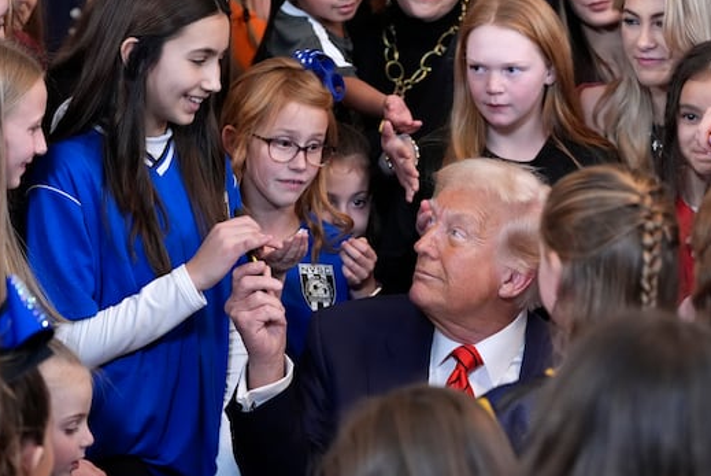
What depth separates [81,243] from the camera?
127 inches

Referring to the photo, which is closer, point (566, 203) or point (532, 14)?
point (566, 203)

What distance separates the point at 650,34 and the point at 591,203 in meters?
1.74

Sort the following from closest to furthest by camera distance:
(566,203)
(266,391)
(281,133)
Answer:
1. (566,203)
2. (266,391)
3. (281,133)

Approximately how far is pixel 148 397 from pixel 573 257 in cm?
122

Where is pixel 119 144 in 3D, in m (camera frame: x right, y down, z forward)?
(-0.53, -0.21, 3.32)

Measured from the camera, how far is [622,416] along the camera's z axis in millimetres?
1724

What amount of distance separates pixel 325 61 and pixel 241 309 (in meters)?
1.11

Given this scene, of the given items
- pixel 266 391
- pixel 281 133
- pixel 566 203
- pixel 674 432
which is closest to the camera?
pixel 674 432

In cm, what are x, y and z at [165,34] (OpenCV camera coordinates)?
(-43, -46, 335)

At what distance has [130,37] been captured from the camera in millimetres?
3353

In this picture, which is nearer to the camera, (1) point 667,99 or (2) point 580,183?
(2) point 580,183

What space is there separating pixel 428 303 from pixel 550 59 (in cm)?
106

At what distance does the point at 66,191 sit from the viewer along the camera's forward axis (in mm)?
3241

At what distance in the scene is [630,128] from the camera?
4.07 metres

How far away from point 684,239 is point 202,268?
1250mm

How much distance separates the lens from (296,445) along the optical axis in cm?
297

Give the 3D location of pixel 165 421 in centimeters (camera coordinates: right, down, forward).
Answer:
(-43, 41, 332)

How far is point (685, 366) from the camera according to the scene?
68.6 inches

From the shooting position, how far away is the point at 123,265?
329cm

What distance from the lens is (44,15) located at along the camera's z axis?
15.0 feet

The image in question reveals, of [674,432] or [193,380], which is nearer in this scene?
[674,432]

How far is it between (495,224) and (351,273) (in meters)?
0.61
